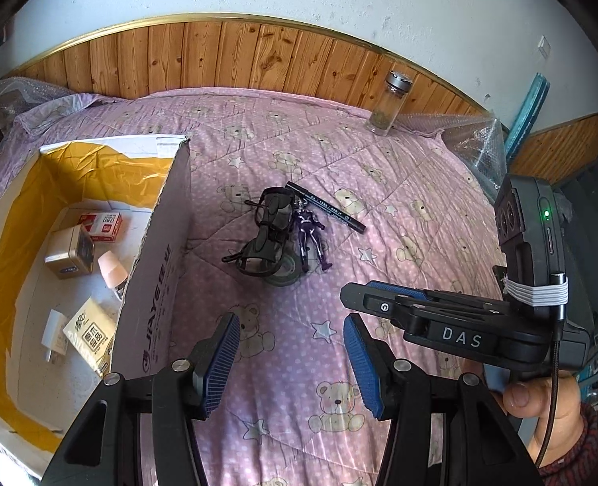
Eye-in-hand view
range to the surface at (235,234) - 11.7 in
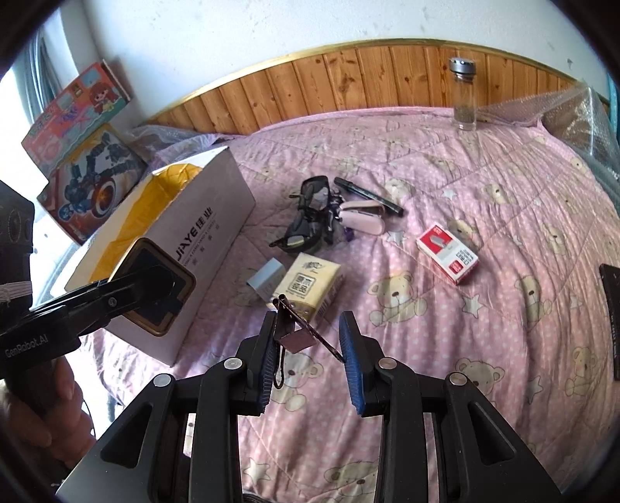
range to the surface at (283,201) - 15.4 in
